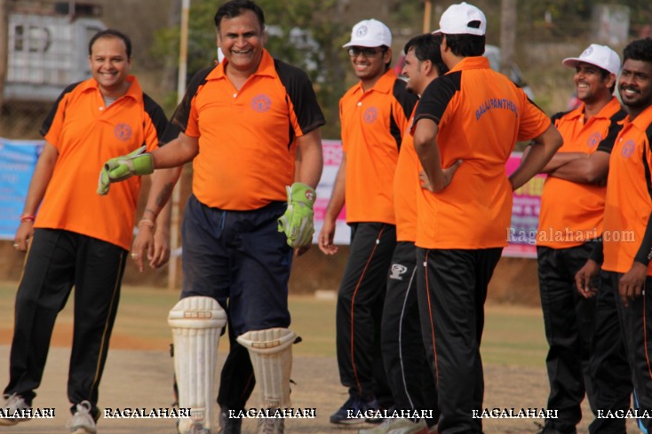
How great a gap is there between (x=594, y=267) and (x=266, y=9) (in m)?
35.0

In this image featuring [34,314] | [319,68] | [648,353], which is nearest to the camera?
[648,353]

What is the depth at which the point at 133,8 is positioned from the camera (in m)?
74.1

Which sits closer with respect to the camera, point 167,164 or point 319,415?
point 167,164

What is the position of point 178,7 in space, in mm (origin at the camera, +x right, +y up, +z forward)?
(-3722, 5277, 61861)

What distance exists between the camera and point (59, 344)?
86.0 ft

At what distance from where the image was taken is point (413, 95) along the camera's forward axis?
16.4 metres

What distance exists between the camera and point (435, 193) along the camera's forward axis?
13.2 m

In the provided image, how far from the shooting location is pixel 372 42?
16911mm

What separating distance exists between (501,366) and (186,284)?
1028 cm

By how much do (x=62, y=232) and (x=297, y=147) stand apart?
1707mm

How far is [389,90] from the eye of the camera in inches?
658

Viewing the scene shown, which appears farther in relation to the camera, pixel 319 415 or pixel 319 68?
pixel 319 68

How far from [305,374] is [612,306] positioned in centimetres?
856

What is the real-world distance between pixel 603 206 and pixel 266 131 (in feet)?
7.22

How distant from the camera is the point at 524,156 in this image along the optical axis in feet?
46.0

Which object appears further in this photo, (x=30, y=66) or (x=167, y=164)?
(x=30, y=66)

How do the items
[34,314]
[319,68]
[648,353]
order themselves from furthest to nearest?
1. [319,68]
2. [34,314]
3. [648,353]

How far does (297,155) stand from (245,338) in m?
2.12

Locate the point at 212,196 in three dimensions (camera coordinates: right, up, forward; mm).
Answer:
(-652, 118, 14146)

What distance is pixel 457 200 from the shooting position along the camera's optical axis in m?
13.1

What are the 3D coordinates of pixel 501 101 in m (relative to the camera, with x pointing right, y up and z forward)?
(0.95, 0.62, 13.31)

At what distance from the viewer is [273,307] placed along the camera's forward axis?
14.1 meters
